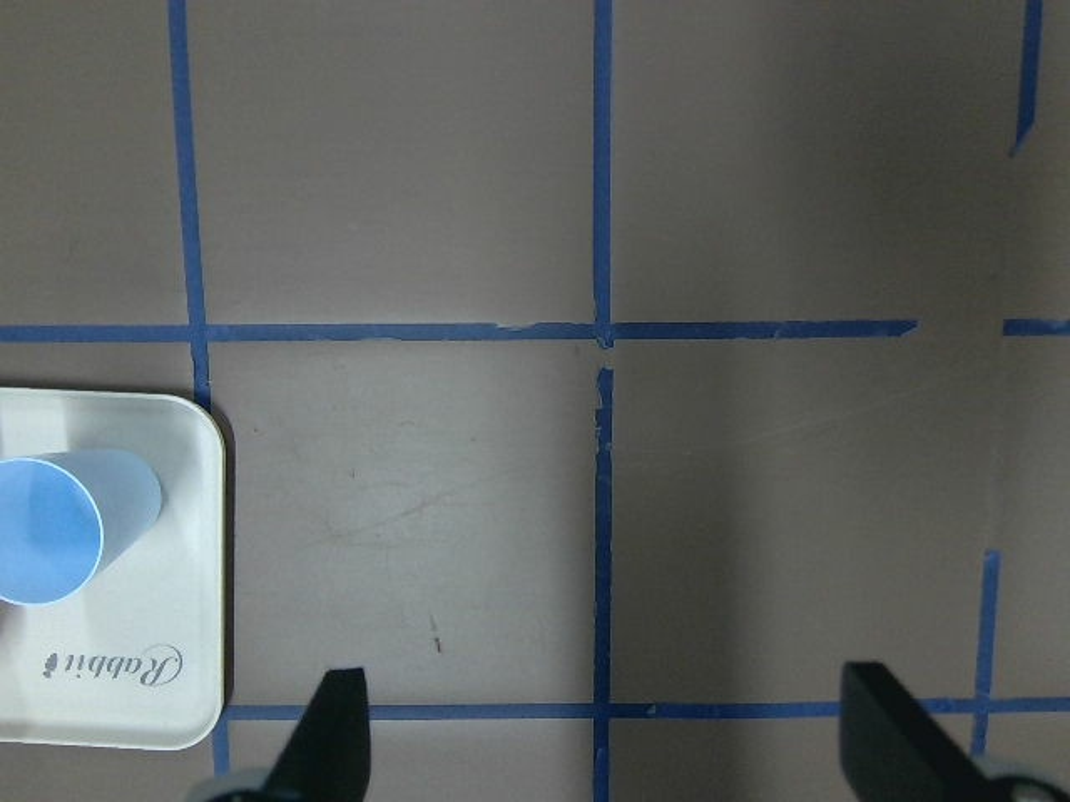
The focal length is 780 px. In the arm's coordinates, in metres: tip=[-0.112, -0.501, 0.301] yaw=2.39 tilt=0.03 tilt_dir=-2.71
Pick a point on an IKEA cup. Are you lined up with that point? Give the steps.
IKEA cup: at (79, 530)
Where the gripper would land: (558, 456)
Error right in the picture ≈ -0.283 m
Error up in the picture ≈ -0.034 m
Picture right, in the arm's axes = (cos(yaw), sin(yaw)) = (cos(2.39), sin(2.39)) = (-0.731, 0.683)
Picture up, in the arm's axes = (-sin(yaw), cos(yaw)) = (-0.683, -0.731)
Move = error right · picture right + error up · picture up = -0.283 · (-0.731, 0.683) + (-0.034) · (-0.683, -0.731) = (0.230, -0.168) m
New position = tip + move = (-0.112, -0.501) + (0.230, -0.168) = (0.118, -0.669) m
Length of the move = √(0.230² + (-0.168)²) = 0.285 m
Lined up (within 0.02 m)? 0.285 ≥ 0.02, so no
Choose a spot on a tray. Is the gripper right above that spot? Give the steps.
Tray: at (117, 664)
Where the gripper would land: (558, 456)
Error right in the picture ≈ -0.278 m
Error up in the picture ≈ -0.124 m
Picture right, in the arm's axes = (cos(yaw), sin(yaw)) = (cos(2.39), sin(2.39)) = (-0.731, 0.683)
Picture up, in the arm's axes = (-sin(yaw), cos(yaw)) = (-0.683, -0.731)
Move = error right · picture right + error up · picture up = -0.278 · (-0.731, 0.683) + (-0.124) · (-0.683, -0.731) = (0.288, -0.099) m
New position = tip + move = (-0.112, -0.501) + (0.288, -0.099) = (0.176, -0.600) m
Length of the move = √(0.288² + (-0.099)²) = 0.305 m
Lined up (within 0.02 m)? 0.305 ≥ 0.02, so no
